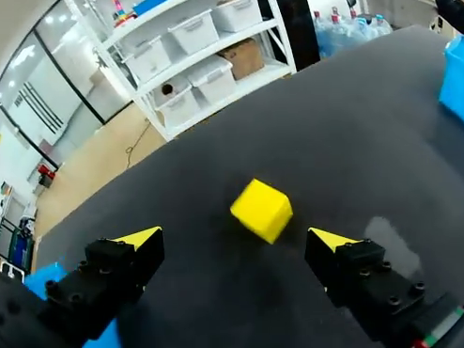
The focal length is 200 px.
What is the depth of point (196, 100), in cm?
139.8
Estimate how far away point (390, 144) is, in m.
0.146
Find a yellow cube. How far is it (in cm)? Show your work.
Pixel: (263, 208)
Edge pixels: (249, 229), (276, 190)
Apparent size = sqrt((276 - 249)**2 + (229 - 190)**2) = 47 px
Real size ~ 3.3 cm
Distance = focal length * real size / apparent size = 200 * 3.3 / 47 = 14.0 cm
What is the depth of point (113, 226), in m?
0.211
